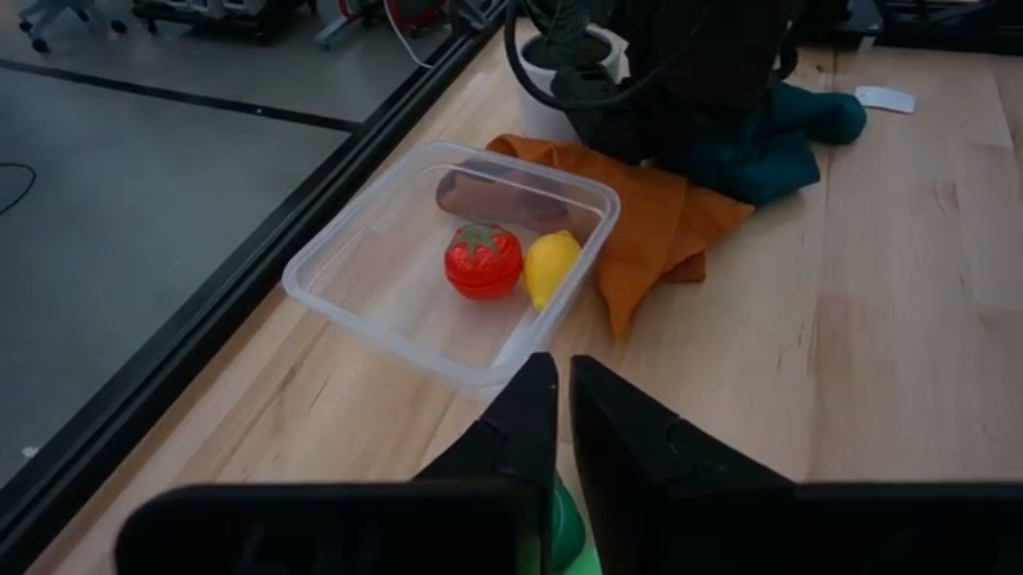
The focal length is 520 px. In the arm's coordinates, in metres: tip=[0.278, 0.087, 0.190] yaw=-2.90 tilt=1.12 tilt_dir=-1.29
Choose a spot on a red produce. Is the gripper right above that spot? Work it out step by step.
Red produce: at (485, 261)
Where the gripper would land: below the picture
Gap right in the picture ≈ -0.042 m
Gap up in the picture ≈ 0.190 m
Picture right, in the arm's axes = (cos(yaw), sin(yaw)) = (cos(-2.90), sin(-2.90)) = (-0.971, -0.239)
Picture up, in the arm's axes = (-sin(yaw), cos(yaw)) = (0.239, -0.971)
Move = gap right · picture right + gap up · picture up = -0.042 · (-0.971, -0.239) + 0.190 · (0.239, -0.971) = (0.086, -0.174) m
Goal = tip + move = (0.278, 0.087) + (0.086, -0.174) = (0.364, -0.087) m
Length of the move = √(0.086² + (-0.174)²) = 0.194 m
Lined up (within 0.02 m)? 0.194 ≥ 0.02, so no
